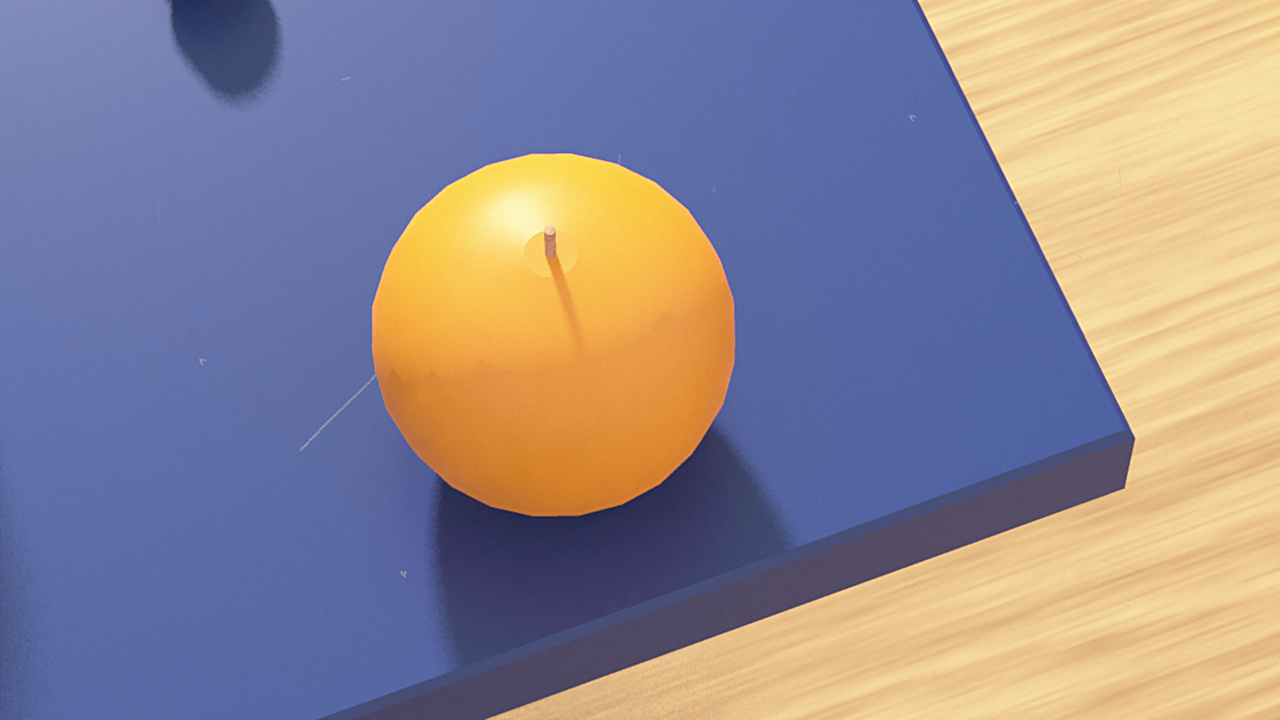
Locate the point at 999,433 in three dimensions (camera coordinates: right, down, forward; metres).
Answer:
(0.081, 0.016, 1.007)

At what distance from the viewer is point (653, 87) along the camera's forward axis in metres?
1.049

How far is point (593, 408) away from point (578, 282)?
27 millimetres

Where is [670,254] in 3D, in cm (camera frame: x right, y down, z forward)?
(0.6, -2.2, 95.3)

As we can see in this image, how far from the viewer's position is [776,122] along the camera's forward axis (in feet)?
3.426

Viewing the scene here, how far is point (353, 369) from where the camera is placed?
101.4 cm

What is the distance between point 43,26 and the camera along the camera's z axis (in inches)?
41.60

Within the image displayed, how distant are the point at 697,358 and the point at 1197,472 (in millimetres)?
991

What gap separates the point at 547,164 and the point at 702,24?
0.347 ft

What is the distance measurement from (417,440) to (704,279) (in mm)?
71

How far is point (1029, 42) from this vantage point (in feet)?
6.620

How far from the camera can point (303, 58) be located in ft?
3.453

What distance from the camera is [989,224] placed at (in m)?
1.032

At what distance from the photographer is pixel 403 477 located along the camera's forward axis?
1.002 m

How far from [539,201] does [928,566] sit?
0.963m

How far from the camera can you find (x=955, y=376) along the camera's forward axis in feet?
3.325

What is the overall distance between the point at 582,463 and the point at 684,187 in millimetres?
109

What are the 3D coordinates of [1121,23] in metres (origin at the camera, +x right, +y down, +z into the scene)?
(0.217, -0.152, 2.022)
